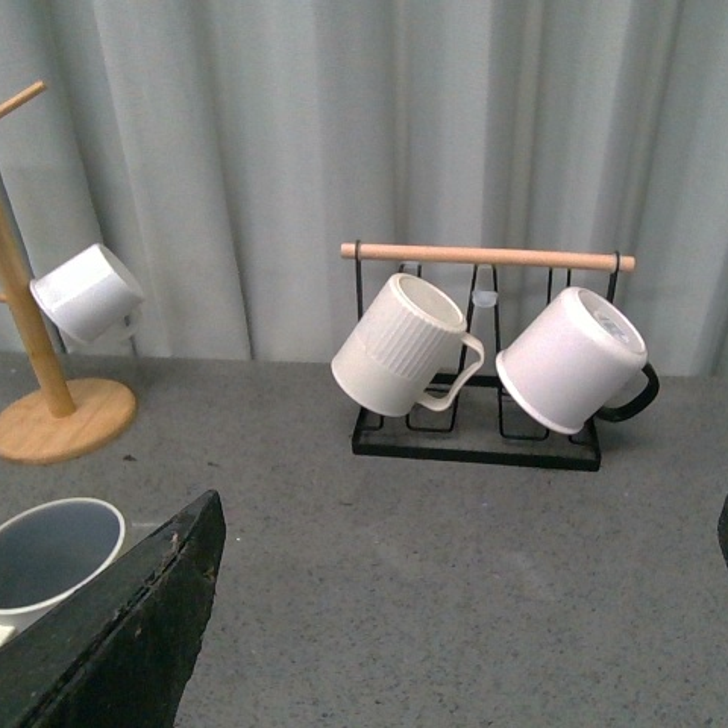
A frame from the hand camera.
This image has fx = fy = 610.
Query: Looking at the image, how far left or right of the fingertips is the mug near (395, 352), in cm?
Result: Best guess: 2.2 cm to the left.
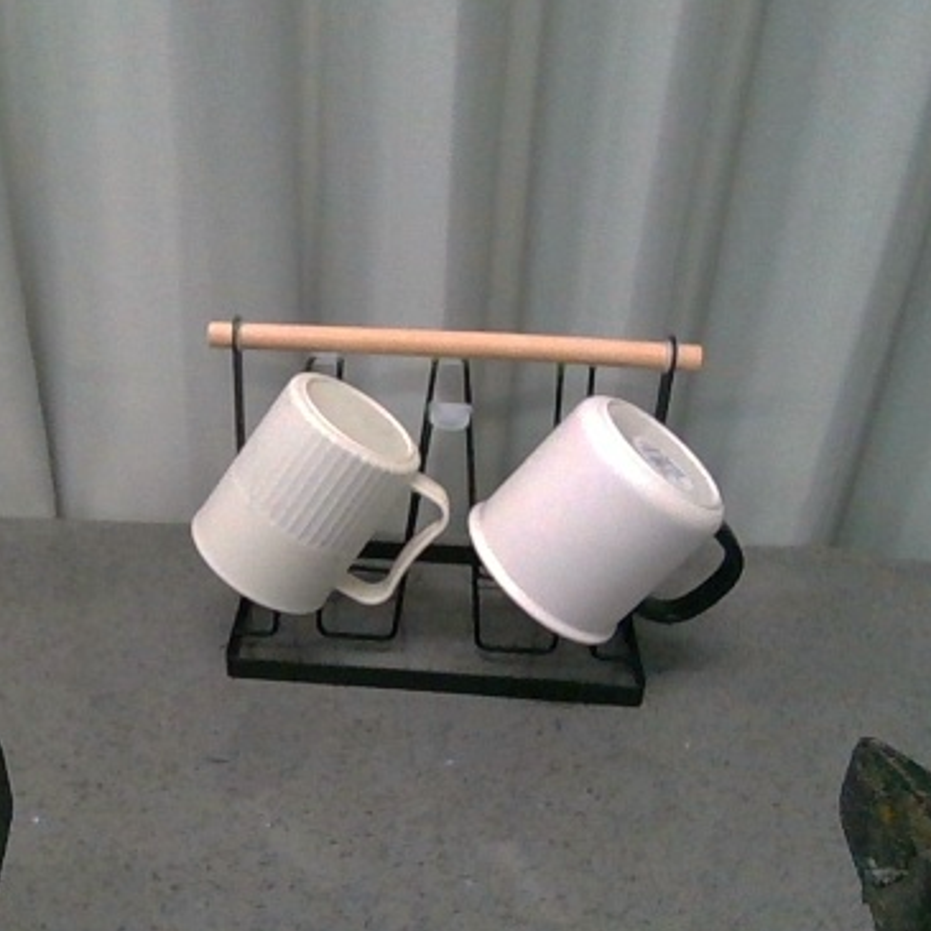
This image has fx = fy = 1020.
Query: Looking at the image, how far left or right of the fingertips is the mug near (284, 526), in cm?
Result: Best guess: 2.8 cm to the left.
